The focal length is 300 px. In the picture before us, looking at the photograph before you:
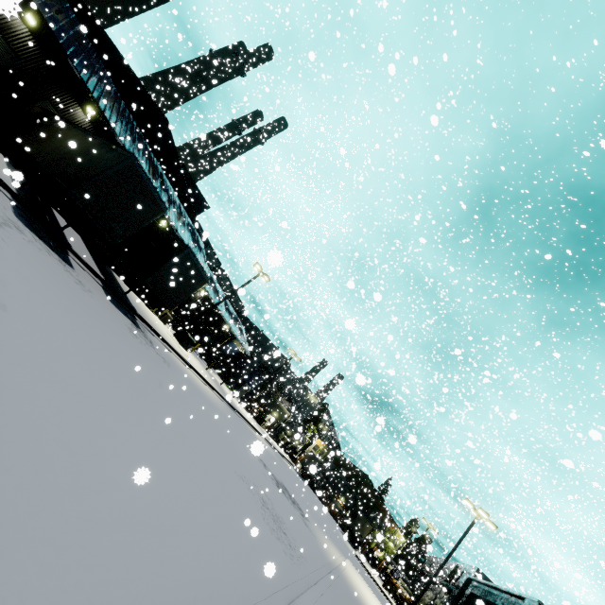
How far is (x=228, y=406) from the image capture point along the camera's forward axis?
2855 centimetres

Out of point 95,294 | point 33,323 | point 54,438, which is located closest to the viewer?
point 54,438

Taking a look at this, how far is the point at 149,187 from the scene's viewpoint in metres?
12.9

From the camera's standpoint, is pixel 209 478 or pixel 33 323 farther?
pixel 209 478

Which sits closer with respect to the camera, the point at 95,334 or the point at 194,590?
the point at 194,590

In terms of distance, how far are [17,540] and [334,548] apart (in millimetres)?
28623

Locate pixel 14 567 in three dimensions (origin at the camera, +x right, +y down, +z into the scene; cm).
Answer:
(-261, 241, 275)

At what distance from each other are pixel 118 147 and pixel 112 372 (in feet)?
32.9

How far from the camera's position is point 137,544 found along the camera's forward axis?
14.5 feet

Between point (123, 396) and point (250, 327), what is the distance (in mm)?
48896

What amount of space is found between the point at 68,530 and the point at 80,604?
31.4 inches

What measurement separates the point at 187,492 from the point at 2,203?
1119cm

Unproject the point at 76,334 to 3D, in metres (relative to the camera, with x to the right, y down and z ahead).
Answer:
(-5.93, 0.83, 7.93)

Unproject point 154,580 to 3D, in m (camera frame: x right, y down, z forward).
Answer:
(-2.05, 3.86, 4.20)

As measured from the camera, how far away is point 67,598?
9.76ft

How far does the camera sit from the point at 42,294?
777 centimetres

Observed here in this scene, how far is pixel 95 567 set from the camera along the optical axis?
3504 mm

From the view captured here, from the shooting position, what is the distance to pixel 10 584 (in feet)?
8.61

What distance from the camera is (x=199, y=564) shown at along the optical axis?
5.48 metres

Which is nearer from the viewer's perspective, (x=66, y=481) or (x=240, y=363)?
(x=66, y=481)

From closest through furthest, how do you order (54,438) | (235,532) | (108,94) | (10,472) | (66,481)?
(10,472), (66,481), (54,438), (235,532), (108,94)

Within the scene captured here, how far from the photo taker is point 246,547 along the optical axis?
8.05m

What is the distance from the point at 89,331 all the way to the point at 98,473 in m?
5.55
